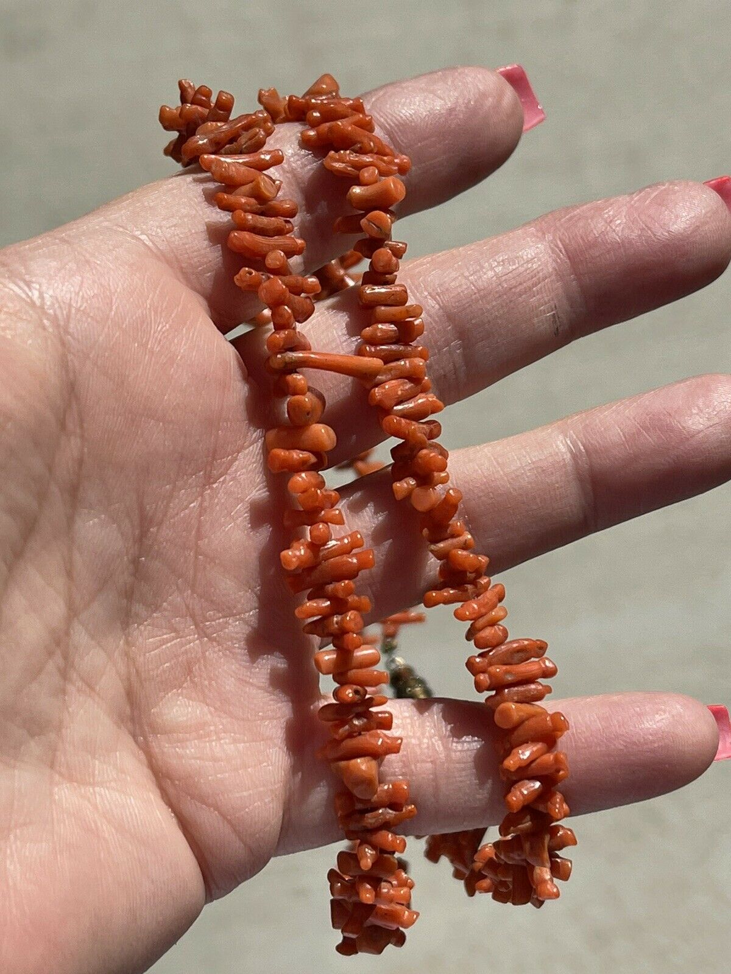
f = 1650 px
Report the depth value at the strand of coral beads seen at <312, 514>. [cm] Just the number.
26

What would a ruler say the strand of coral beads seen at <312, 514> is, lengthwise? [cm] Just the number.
13

